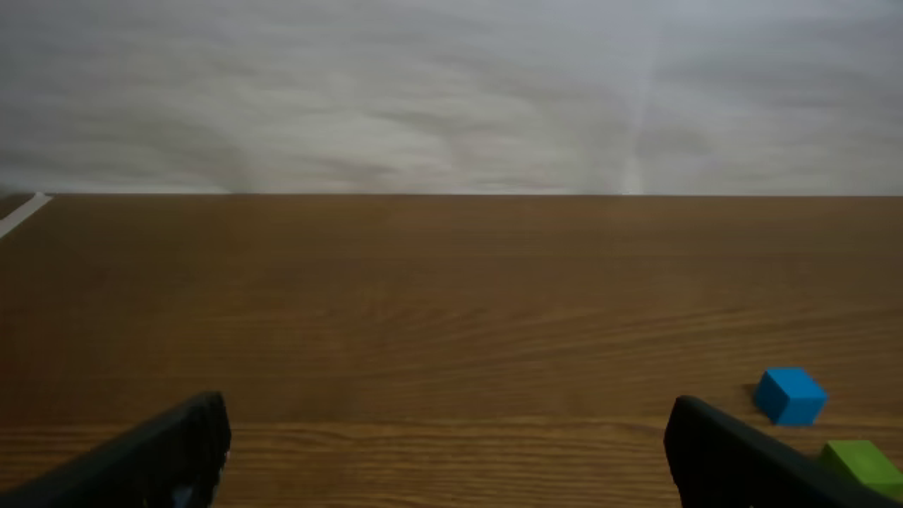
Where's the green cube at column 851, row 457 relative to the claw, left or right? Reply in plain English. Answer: The green cube at column 851, row 457 lies to the gripper's right.
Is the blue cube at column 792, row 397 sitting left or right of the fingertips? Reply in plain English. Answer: To bring the tool in line with the blue cube at column 792, row 397, nudge it right.
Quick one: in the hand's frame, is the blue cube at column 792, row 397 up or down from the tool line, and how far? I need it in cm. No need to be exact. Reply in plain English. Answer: The gripper's vertical error to the blue cube at column 792, row 397, expressed in its own frame, is 14 cm down.
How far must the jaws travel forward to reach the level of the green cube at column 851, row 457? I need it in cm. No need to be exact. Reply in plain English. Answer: Along the tool axis, the green cube at column 851, row 457 sits beyond the tool tip by 12 cm.
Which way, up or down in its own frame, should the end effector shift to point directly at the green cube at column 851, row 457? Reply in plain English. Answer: To aim directly at the green cube at column 851, row 457, the end effector must shift, in its own frame, down.
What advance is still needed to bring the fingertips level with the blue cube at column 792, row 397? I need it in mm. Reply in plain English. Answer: Moving straight along its axis, the tool tip reaches the level of the blue cube at column 792, row 397 after 165 mm.
